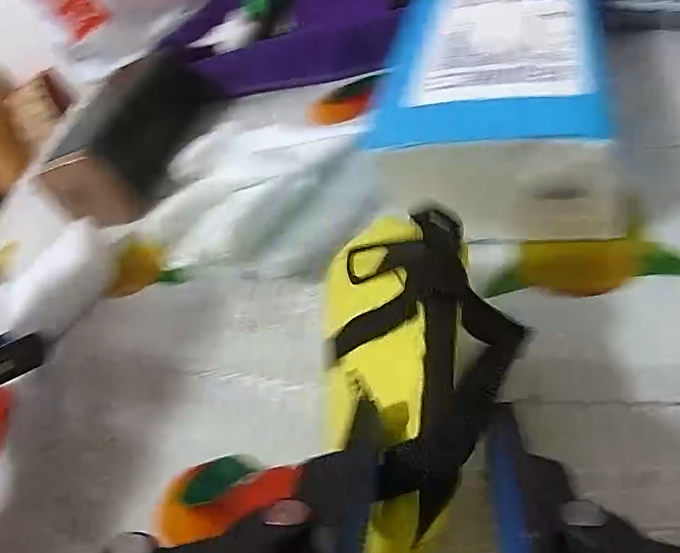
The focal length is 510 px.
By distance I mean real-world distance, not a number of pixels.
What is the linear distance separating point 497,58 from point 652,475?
157 millimetres

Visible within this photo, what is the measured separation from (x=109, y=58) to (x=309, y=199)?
18.60 inches

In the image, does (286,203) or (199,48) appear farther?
(199,48)

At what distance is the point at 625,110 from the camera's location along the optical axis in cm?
20.8

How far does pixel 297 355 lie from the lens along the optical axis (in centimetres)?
20.4

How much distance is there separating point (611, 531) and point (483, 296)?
12.4cm

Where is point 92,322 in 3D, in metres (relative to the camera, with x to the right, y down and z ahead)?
(-0.152, 0.026, 0.282)

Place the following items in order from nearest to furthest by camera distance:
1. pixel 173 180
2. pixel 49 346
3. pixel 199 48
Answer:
pixel 49 346, pixel 173 180, pixel 199 48

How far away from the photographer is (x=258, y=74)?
1.124 feet

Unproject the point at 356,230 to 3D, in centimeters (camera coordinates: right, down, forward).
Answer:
(0.7, -2.1, 23.1)

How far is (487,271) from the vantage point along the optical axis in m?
0.189

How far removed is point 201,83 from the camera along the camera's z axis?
0.368m

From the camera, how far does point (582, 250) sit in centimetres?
17.6

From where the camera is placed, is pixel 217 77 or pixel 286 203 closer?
pixel 286 203

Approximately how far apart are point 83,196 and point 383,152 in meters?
0.246

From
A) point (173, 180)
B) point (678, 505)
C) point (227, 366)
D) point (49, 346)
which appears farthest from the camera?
point (173, 180)

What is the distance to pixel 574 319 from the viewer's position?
0.532 ft

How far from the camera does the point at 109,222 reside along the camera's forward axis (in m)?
0.339

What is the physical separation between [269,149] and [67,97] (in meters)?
0.849

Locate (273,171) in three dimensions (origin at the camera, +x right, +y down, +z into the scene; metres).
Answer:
(-0.034, -0.052, 0.249)

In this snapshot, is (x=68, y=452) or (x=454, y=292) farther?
(x=68, y=452)

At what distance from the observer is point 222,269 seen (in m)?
0.256

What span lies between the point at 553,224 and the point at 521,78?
5.7 centimetres
